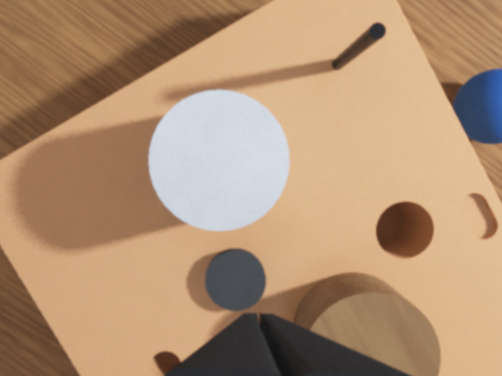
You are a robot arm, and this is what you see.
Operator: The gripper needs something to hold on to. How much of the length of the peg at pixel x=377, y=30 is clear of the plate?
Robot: 5.2 centimeters
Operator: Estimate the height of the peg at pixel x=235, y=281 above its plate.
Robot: 0.6 centimeters
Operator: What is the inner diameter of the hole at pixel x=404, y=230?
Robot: 2.5 centimeters
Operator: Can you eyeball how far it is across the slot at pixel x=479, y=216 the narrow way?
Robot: 1.2 centimeters
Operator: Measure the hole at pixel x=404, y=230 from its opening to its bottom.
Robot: 3.5 centimeters
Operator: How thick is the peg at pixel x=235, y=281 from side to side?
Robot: 2.7 centimeters
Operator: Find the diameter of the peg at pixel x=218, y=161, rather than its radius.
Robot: 4.7 centimeters
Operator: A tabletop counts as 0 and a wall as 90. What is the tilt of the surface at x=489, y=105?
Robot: 37 deg
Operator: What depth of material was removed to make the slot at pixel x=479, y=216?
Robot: 0.3 centimeters
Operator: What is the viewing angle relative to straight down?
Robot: 5 deg
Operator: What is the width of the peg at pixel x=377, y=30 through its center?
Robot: 0.5 centimeters
